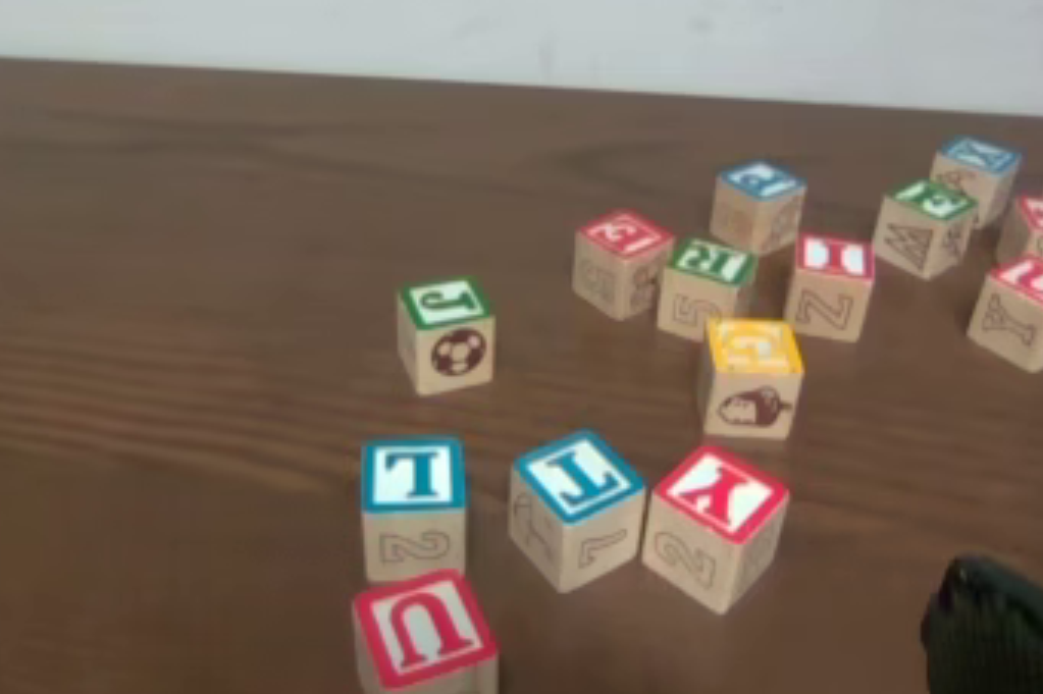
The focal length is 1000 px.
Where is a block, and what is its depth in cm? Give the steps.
Location: (717, 521)
Opposite edges: (679, 587), (746, 467)
Size in pixels = √((746 − 679)² + (587 − 467)²) = 137 px
Actual size ≈ 4.1 cm
Distance = focal length × actual size / size in pixels = 1000 × 4.1 / 137 = 29.9 cm
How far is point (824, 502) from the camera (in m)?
0.326
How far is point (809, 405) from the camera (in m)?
0.367
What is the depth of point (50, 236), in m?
0.472
